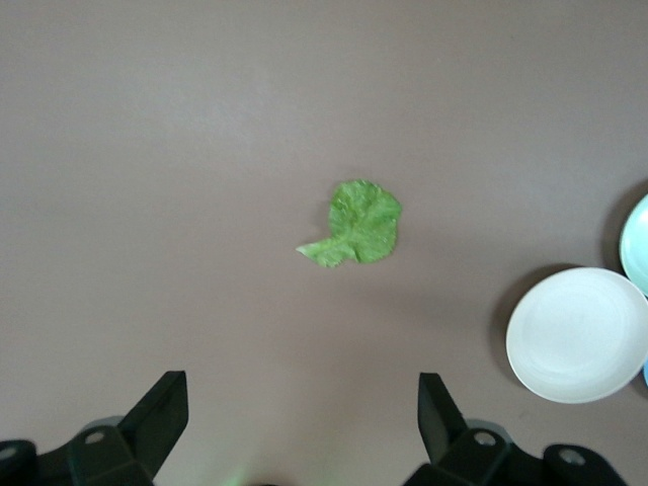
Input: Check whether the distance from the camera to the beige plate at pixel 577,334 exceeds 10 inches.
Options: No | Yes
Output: Yes
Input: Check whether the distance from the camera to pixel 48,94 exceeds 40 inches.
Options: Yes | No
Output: No
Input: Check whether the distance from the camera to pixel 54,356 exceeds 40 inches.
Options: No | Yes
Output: No
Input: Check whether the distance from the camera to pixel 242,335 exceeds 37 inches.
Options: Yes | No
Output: No
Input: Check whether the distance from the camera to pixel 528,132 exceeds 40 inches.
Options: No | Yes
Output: No
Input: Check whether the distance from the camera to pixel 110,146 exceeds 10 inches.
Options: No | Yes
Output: Yes
